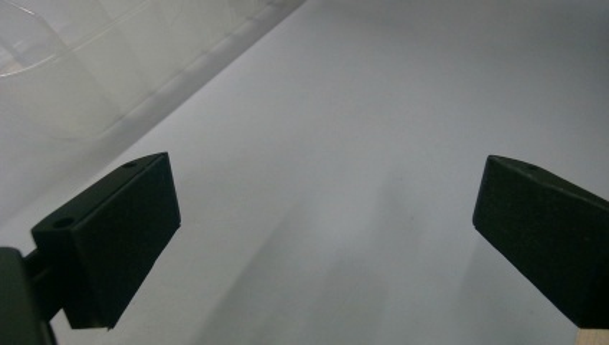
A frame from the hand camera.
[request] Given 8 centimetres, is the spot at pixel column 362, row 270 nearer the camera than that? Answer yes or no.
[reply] No
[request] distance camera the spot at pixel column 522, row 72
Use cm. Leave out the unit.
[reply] 19
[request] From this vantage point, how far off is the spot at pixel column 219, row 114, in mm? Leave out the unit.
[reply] 187
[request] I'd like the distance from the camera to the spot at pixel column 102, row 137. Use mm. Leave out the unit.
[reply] 180
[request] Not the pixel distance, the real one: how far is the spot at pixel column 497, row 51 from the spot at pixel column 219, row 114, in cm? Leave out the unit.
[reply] 19
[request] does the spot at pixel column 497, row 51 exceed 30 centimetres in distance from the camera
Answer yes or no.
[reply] No
